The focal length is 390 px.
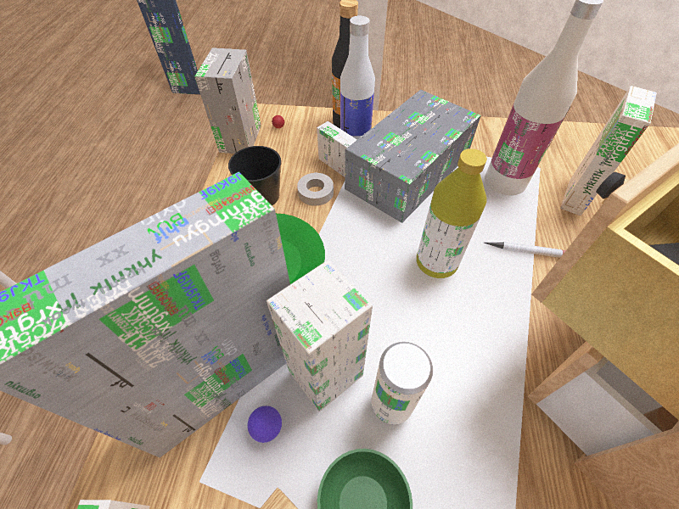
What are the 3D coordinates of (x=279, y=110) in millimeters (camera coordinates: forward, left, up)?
(851, 130, 314)

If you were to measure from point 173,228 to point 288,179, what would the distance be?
45.6 cm

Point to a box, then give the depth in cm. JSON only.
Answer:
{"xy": [333, 146], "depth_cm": 69.5}

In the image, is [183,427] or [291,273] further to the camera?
[291,273]

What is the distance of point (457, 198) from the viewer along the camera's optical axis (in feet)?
1.549

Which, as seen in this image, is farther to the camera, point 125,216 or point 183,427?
point 125,216

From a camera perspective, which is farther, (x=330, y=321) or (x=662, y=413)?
(x=662, y=413)

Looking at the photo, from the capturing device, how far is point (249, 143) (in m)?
0.758

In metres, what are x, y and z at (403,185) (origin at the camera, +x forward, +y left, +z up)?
(0.598, -0.098, 0.106)

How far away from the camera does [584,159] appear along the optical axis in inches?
26.25

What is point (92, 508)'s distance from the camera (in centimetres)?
35.1

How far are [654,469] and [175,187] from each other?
1.885m

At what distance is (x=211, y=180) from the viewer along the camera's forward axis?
72.6cm

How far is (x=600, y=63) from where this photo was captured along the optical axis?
230.1 cm

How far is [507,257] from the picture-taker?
24.41 inches

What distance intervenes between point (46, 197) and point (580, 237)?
2.158m

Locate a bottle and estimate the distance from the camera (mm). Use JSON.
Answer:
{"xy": [357, 82], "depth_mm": 651}

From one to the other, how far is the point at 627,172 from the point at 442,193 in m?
0.489

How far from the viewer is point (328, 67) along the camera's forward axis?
244.2 cm
